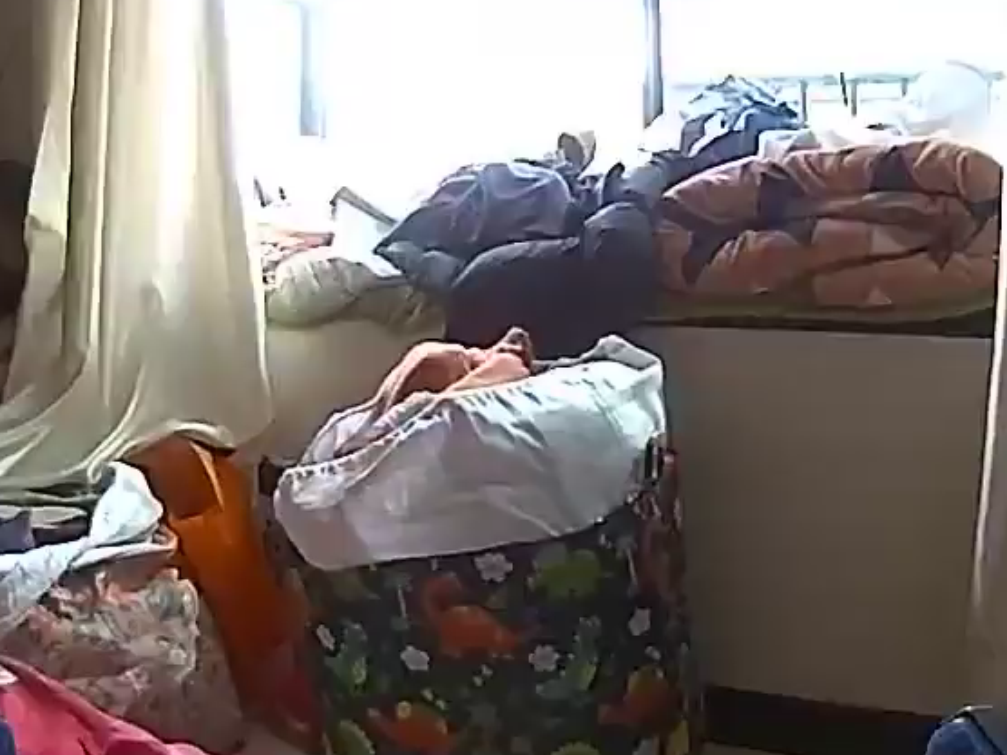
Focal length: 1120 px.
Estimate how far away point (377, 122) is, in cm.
269.9
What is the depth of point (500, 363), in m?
1.437
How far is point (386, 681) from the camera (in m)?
1.368
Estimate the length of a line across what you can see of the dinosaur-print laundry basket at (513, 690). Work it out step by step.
Physical size ≈ 49.5 cm
Edges: (323, 718), (687, 636)
Apparent size = √((687 - 323)² + (718 - 636)²) = 373 px
